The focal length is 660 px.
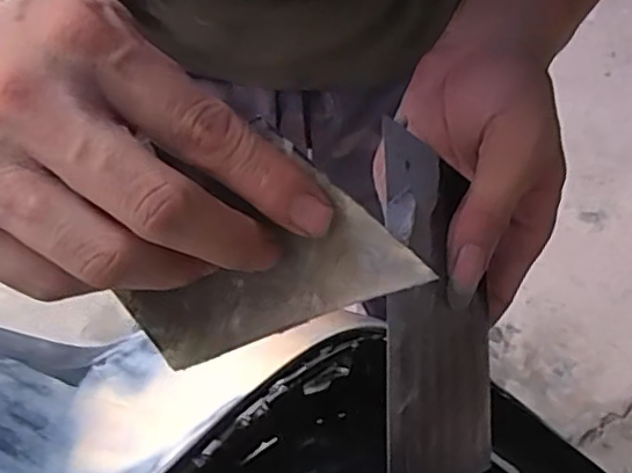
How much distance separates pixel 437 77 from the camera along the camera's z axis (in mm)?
305

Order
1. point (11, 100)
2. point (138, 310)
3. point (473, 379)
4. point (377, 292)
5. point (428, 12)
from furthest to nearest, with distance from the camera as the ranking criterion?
point (428, 12), point (473, 379), point (138, 310), point (377, 292), point (11, 100)

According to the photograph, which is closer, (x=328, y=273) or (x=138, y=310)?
(x=328, y=273)

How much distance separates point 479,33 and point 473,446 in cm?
18.7

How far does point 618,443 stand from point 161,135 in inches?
42.93

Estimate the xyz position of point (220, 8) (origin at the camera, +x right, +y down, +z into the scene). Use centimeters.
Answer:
(-5.9, -14.3, 40.8)

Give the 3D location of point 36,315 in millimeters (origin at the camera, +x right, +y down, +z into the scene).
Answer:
(-536, 152, 1263)

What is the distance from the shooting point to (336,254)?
0.217m

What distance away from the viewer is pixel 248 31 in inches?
16.66

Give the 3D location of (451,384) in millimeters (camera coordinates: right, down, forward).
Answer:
(56, 61, 274)

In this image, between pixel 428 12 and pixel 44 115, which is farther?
pixel 428 12

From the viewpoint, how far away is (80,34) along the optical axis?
0.173 meters

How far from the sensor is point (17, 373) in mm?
360

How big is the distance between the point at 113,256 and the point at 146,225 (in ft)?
0.047

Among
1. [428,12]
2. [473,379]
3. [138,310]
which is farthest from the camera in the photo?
[428,12]

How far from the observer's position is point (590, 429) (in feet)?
3.560

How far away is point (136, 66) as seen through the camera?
0.181 m

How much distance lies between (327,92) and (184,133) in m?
0.343

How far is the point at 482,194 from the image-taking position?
265 millimetres

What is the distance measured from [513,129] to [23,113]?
179mm

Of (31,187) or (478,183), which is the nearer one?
(31,187)

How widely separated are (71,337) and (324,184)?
1.187 m

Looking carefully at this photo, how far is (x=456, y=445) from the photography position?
0.897 feet
